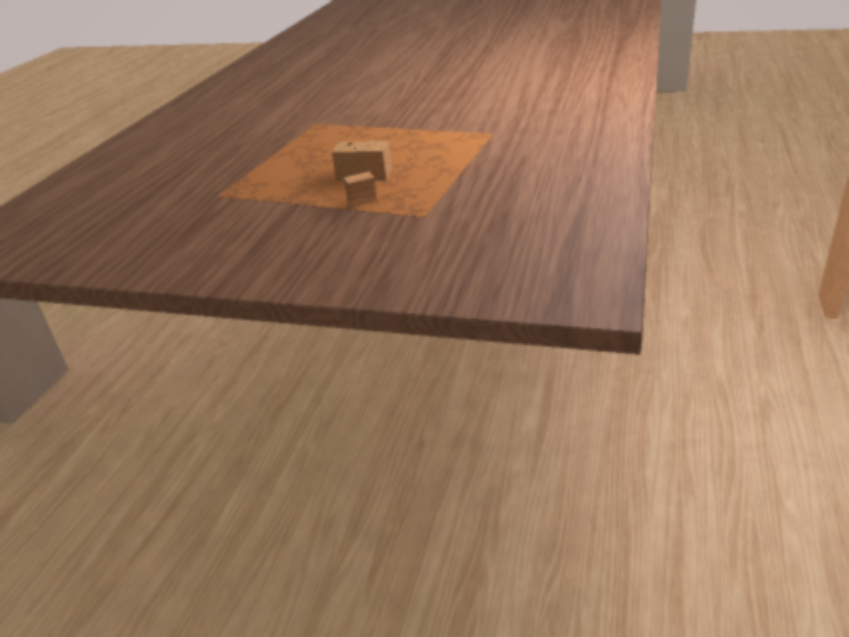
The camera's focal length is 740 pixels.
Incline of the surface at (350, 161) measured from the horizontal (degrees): 90°
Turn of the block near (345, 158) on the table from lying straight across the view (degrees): 11°
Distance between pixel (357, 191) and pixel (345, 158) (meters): 0.095 m
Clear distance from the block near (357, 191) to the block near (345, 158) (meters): 0.051 m
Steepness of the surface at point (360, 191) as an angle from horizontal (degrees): 90°
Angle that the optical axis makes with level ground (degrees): 34°
